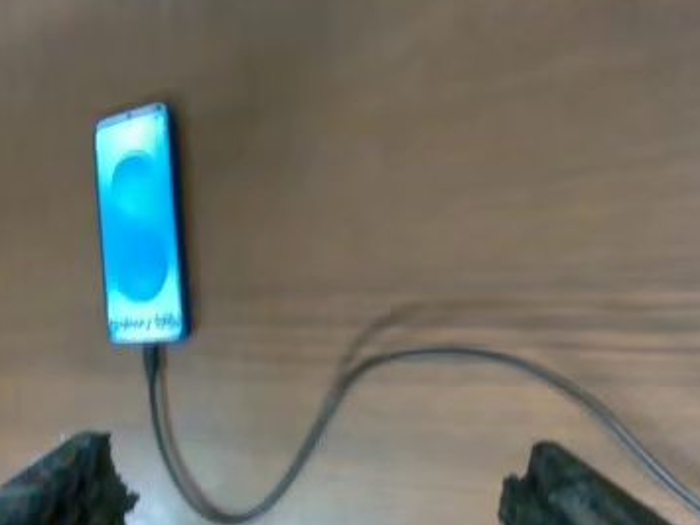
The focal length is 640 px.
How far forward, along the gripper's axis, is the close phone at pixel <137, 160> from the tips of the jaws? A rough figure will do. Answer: Roughly 14 inches
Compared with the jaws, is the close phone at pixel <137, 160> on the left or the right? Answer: Left
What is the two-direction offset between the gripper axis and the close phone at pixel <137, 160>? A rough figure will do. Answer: Left 5 inches; down 3 inches
